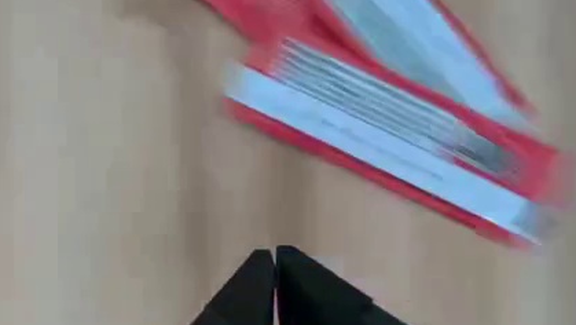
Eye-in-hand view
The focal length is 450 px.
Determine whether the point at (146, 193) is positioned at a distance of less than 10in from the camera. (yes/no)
yes

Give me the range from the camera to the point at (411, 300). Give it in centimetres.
21.2

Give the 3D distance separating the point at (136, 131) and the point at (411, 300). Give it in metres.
0.154

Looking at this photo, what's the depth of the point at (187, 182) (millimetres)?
212

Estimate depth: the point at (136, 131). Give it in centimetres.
21.4

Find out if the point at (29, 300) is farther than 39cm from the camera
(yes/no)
no

